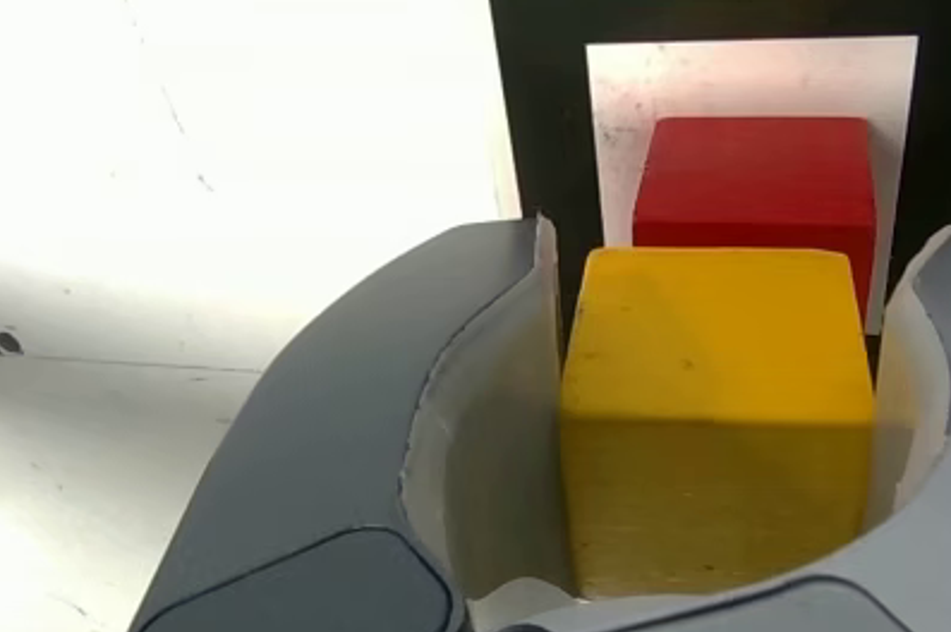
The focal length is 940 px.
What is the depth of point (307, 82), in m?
0.200
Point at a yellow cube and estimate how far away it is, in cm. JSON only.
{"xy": [717, 398], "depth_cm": 11.2}
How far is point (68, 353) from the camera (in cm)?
27.2
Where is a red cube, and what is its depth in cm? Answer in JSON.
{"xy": [777, 183], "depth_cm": 16.2}
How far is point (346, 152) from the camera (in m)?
0.209
